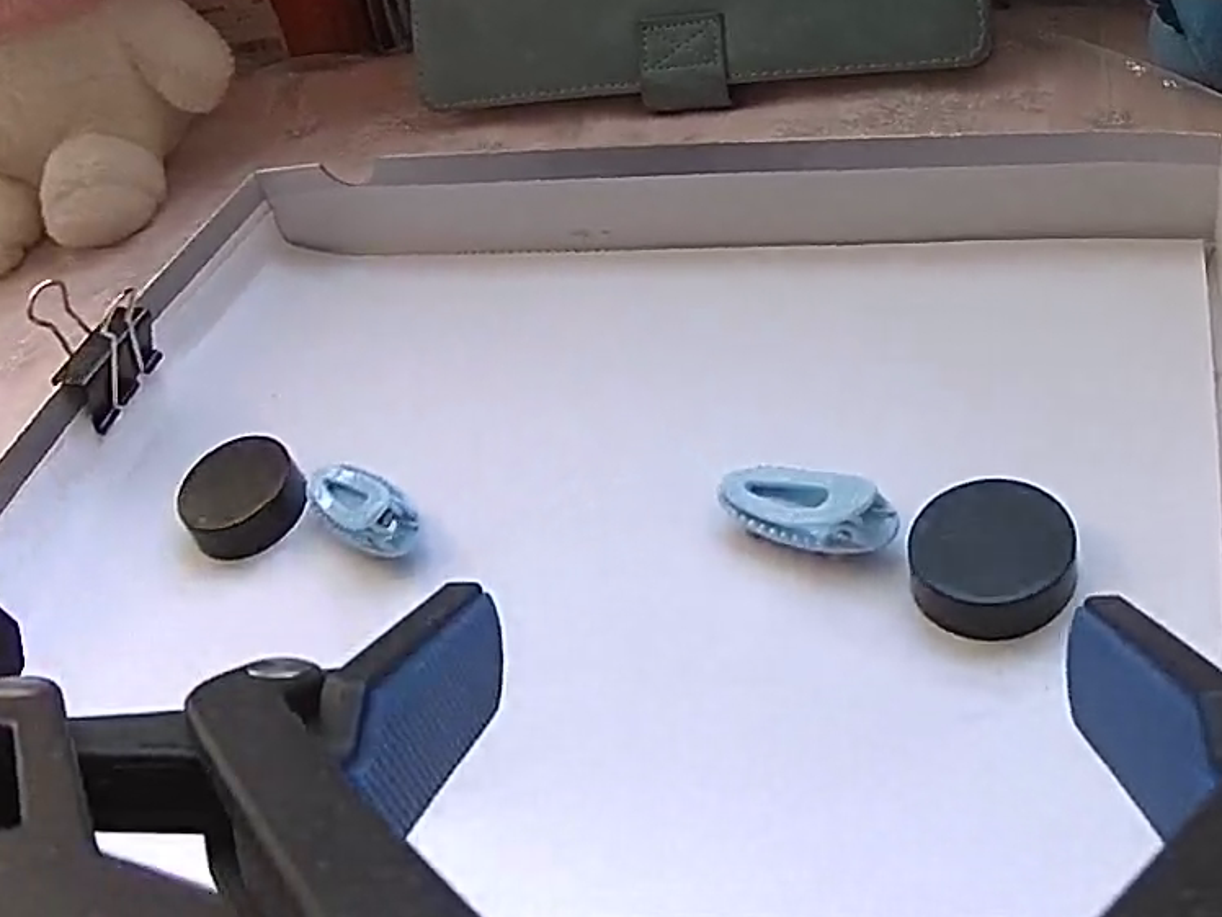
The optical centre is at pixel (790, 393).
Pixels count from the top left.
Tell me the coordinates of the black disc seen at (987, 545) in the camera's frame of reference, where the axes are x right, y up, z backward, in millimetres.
[37, -44, -228]
